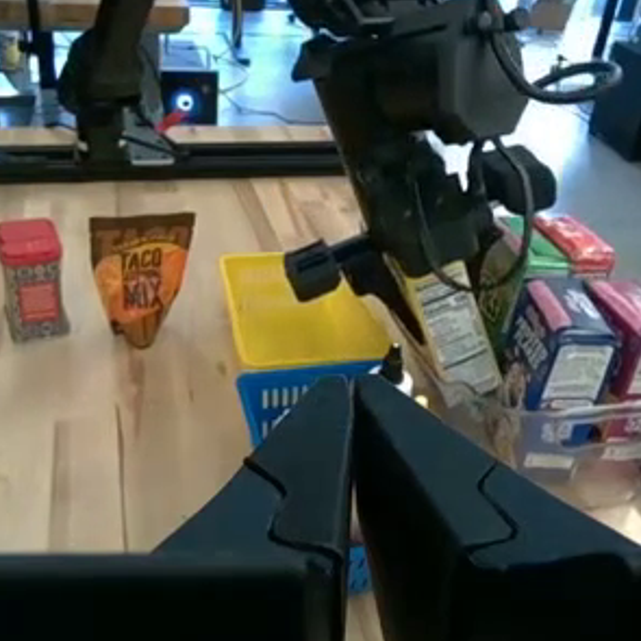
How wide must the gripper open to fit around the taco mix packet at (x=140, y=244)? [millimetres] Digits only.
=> 68
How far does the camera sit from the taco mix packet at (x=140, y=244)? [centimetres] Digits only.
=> 54.6
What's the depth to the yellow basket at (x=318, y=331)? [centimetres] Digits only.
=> 62.1
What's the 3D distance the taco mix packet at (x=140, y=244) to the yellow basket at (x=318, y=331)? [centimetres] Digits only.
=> 17.3
